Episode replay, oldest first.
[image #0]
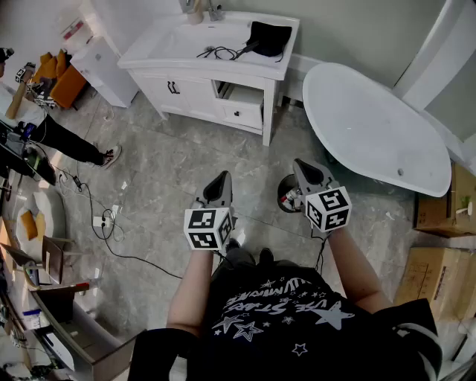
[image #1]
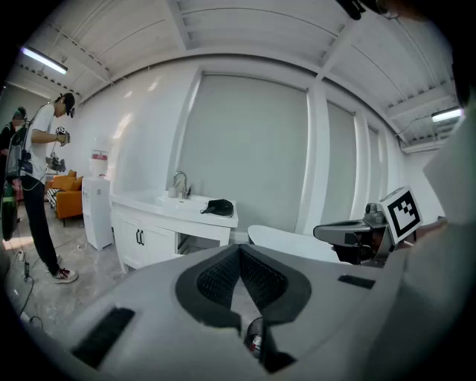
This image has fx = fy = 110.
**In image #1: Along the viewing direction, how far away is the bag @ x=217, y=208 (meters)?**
0.820

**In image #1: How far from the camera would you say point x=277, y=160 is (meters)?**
1.274

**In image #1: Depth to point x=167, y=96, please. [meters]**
1.058

